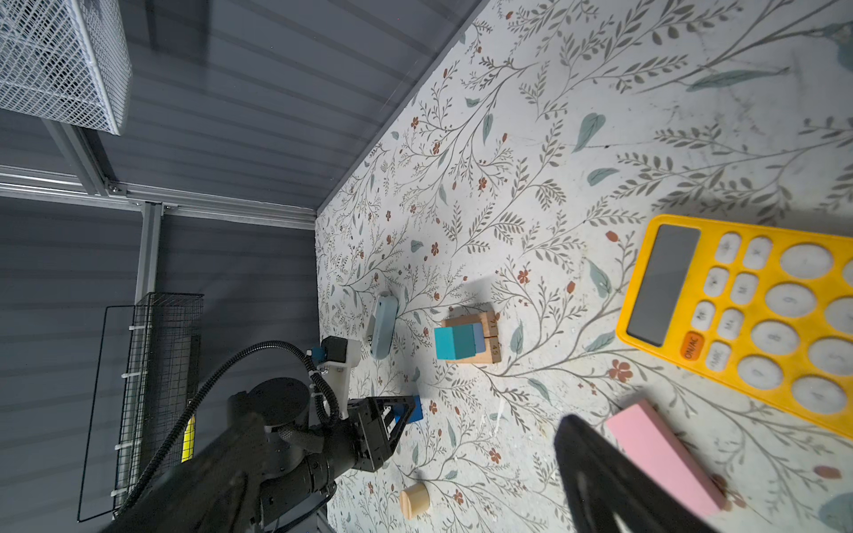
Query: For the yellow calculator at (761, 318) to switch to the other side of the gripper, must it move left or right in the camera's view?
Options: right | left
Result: left
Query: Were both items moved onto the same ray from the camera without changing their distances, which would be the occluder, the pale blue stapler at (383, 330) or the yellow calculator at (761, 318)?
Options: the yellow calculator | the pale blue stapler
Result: the yellow calculator
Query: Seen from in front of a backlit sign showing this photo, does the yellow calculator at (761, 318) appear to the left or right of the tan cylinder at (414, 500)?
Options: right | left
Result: right
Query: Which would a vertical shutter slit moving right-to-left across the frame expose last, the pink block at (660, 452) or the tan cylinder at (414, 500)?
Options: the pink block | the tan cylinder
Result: the tan cylinder
